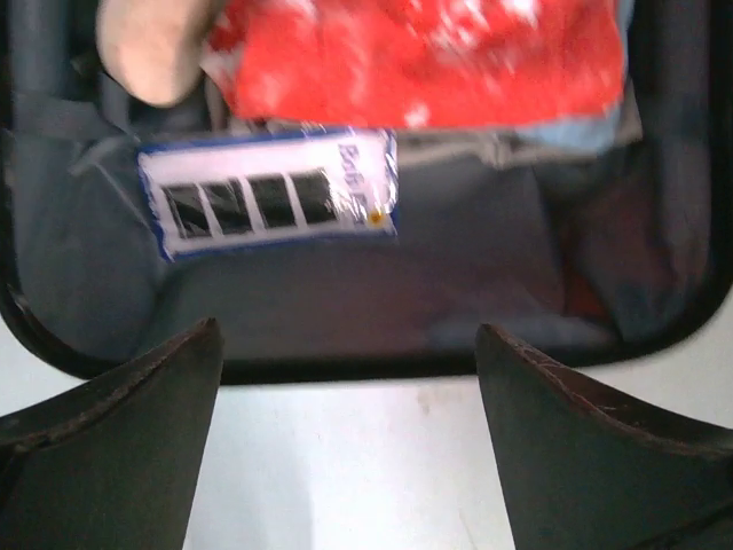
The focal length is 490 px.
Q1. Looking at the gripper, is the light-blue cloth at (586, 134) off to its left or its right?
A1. right

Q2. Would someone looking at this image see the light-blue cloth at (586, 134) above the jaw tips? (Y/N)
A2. Y

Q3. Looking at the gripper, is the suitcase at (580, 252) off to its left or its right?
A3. right

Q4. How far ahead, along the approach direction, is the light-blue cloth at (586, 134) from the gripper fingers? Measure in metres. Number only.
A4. 0.185

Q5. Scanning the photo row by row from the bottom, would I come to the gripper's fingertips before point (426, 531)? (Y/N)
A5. N

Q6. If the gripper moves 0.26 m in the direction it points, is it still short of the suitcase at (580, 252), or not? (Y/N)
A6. N

